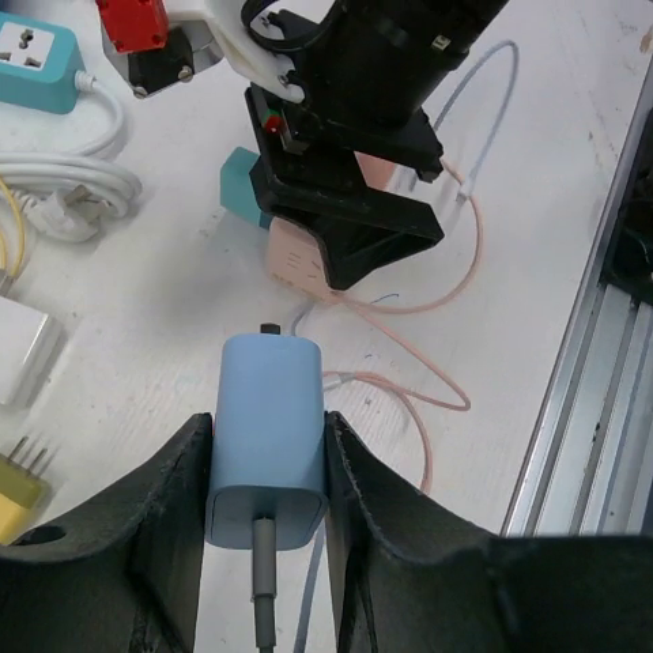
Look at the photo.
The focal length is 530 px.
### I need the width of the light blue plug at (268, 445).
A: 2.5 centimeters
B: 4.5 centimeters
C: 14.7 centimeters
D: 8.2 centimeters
A

